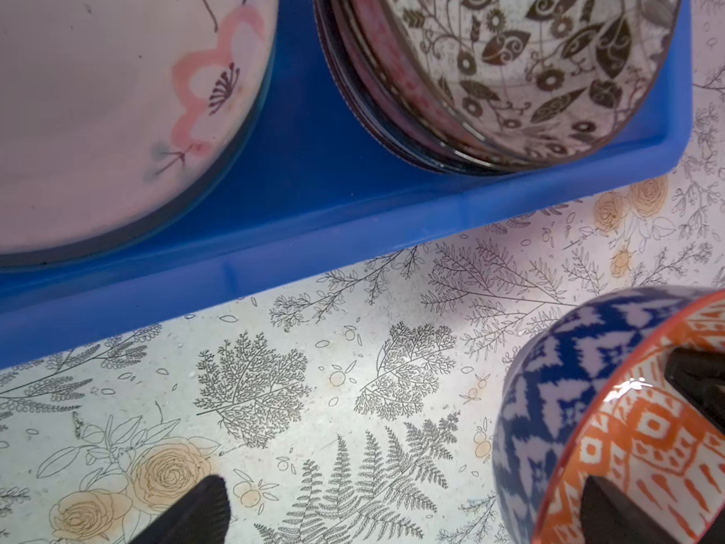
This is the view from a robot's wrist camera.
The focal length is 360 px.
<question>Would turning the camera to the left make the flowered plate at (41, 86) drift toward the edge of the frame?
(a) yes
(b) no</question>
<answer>(b)</answer>
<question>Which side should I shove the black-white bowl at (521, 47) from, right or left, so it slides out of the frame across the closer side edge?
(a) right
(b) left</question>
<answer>(b)</answer>
